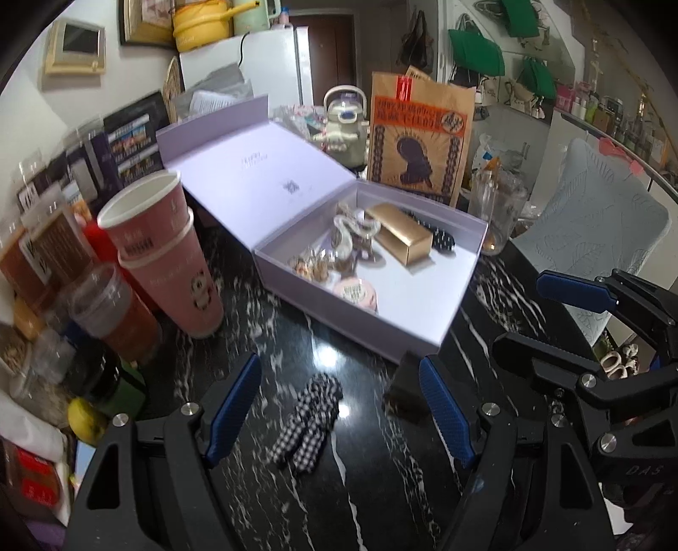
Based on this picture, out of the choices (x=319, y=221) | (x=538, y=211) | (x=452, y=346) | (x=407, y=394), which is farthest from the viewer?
(x=538, y=211)

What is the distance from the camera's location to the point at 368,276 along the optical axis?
0.325 meters

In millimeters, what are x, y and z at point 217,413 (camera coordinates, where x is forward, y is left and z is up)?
(72, 40, -41)

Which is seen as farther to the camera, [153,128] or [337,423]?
[153,128]

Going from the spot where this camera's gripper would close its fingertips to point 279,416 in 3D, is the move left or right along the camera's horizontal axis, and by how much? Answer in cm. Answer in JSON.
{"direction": "left", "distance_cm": 5.4}

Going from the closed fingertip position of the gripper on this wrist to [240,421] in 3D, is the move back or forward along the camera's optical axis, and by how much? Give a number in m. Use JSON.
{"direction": "back", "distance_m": 0.046}

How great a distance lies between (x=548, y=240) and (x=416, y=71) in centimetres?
68.7

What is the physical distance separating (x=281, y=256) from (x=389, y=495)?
29.2cm

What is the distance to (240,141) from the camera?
1.179ft

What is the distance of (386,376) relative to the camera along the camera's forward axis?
0.240m

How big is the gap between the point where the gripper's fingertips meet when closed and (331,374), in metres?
0.124

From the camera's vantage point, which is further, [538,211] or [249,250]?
[538,211]

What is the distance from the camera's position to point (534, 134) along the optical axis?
4.490ft

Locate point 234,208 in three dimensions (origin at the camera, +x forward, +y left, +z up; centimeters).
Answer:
(30.0, 13.0, 9.8)

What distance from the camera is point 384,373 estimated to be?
241 millimetres

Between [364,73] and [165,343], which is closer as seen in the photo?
[165,343]

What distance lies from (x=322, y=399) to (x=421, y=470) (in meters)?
0.109

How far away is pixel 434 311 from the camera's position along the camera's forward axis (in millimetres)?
285

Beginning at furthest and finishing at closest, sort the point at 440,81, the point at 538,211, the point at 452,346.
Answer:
the point at 440,81 → the point at 538,211 → the point at 452,346

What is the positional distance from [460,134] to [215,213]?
35.4 centimetres

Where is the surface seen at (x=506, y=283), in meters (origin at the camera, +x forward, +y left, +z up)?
(0.312, -0.237, 0.004)

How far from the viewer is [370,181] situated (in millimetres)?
395

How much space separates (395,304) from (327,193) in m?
0.187

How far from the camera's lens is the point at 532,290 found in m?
0.300

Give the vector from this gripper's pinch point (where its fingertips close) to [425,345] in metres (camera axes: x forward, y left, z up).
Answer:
(0.073, -0.073, -0.014)

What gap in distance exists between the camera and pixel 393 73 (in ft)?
6.740

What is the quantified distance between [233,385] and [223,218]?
0.255 meters
